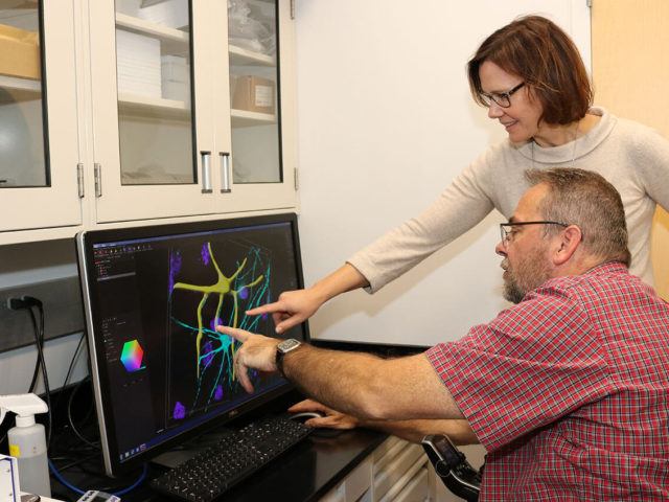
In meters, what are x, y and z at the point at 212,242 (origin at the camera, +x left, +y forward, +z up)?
(0.29, 1.49, 0.02)

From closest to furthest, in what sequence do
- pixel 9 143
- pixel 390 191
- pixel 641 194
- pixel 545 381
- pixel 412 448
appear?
pixel 545 381 → pixel 9 143 → pixel 641 194 → pixel 412 448 → pixel 390 191

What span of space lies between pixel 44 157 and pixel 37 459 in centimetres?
60

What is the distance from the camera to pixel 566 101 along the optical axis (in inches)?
56.1

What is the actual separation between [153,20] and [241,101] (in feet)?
1.31

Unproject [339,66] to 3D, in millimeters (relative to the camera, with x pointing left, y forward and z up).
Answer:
(-16, 2160, 629)

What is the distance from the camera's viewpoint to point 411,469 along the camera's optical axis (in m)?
1.79

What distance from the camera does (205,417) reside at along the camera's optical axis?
145cm

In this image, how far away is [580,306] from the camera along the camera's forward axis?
1026 millimetres

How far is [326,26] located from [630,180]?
3.76 ft

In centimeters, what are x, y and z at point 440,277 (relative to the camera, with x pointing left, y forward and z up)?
(-35, 208, -9)

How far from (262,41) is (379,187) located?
0.61 m

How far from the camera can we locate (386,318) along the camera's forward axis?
2.18 meters

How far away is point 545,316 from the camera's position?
1022 millimetres

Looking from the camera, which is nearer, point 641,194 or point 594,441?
point 594,441

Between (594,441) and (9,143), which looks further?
(9,143)

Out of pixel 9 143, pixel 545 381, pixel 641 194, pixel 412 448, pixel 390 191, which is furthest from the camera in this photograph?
pixel 390 191

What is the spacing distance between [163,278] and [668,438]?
99 cm

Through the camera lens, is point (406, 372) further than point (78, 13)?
No

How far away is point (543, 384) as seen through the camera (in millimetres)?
1006

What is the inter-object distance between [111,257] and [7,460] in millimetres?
427

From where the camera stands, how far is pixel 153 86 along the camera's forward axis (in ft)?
5.34

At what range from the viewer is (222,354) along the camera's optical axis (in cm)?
152
